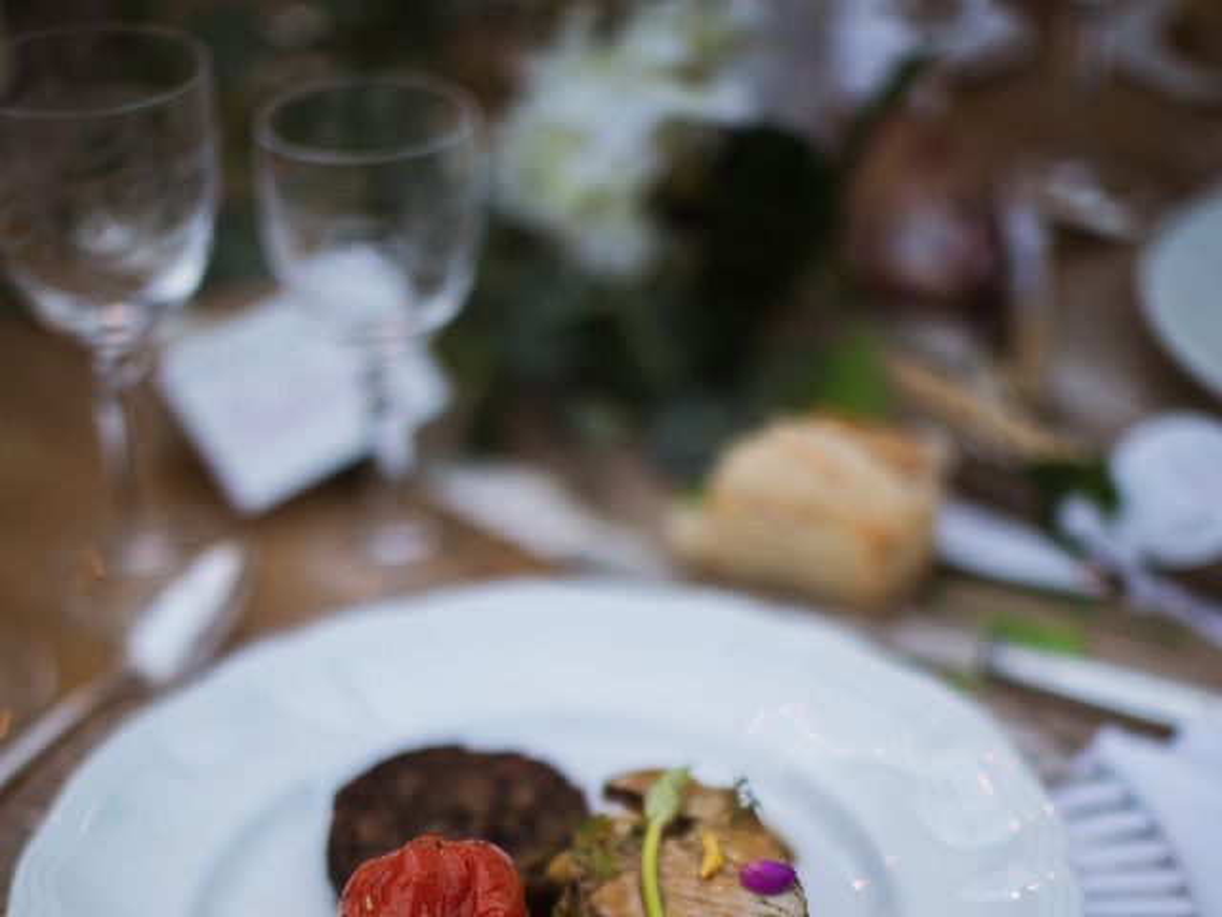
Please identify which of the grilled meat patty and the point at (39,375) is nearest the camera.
grilled meat patty
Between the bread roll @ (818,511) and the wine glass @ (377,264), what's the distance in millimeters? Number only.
150
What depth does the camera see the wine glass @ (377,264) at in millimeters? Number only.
645
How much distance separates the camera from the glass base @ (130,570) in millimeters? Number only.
665
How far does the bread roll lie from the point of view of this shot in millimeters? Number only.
629
